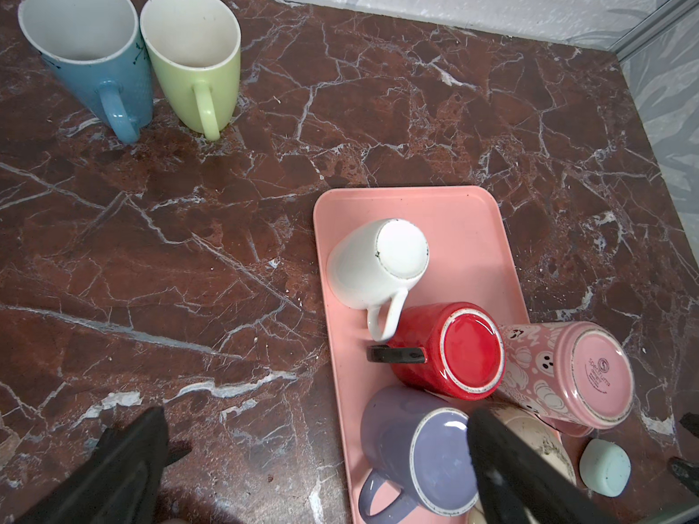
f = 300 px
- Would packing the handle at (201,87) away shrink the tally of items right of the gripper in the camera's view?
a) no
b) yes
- a
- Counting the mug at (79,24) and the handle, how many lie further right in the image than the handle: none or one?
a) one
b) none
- b
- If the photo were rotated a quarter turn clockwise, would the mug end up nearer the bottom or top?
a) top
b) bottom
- a
